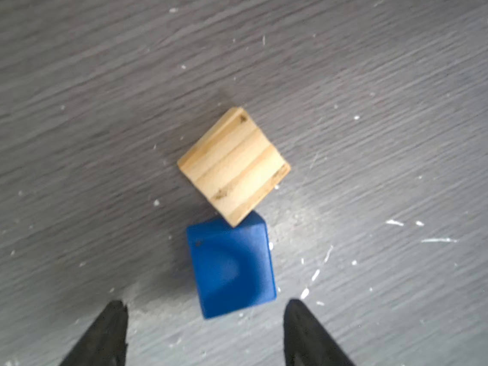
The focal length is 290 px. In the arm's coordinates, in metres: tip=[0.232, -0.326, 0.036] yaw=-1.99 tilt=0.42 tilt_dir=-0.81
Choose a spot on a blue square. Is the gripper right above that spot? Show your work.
Blue square: pixel (231, 252)
Where the gripper would land: (193, 298)
Offset right in the picture: about 0.013 m
Offset up in the picture: about 0.017 m
Picture right, in the arm's axes = (cos(yaw), sin(yaw)) = (cos(-1.99), sin(-1.99)) = (-0.407, -0.913)
Picture up, in the arm's axes = (-sin(yaw), cos(yaw)) = (0.913, -0.407)
Move = offset right * picture right + offset up * picture up = 0.013 * (-0.407, -0.913) + 0.017 * (0.913, -0.407) = (0.010, -0.019) m
Goal = tip + move = (0.232, -0.326) + (0.010, -0.019) = (0.242, -0.345) m
Distance to move = sqrt(0.010^2 + (-0.019)^2) = 0.021 m
Lined up (within 0.02 m)? 0.021 >= 0.02, so no
